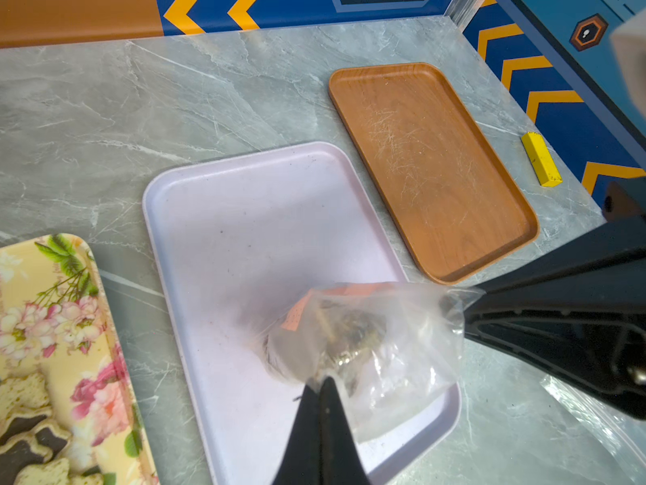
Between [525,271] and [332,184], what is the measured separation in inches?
8.91

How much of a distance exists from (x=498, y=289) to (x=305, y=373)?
0.305ft

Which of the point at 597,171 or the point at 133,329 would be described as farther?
the point at 597,171

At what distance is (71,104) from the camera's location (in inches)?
10.56

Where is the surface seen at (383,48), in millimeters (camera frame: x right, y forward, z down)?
(101, 448, -303)

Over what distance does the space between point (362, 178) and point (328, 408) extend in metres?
0.29

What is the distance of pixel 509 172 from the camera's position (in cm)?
42.3

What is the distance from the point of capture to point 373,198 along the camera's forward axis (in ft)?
1.09

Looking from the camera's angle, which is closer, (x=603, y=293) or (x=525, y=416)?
(x=603, y=293)

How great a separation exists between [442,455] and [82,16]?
569 millimetres

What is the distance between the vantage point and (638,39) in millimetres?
77

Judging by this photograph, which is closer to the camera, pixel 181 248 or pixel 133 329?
pixel 133 329

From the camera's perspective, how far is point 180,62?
323 millimetres

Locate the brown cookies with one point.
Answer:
(355, 336)

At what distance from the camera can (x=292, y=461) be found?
0.06m

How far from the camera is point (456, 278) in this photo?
1.052 ft

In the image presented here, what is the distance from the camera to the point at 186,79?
12.49 inches

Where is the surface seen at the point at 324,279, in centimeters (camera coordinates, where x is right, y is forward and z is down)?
(0.1, 27.4, 3.4)
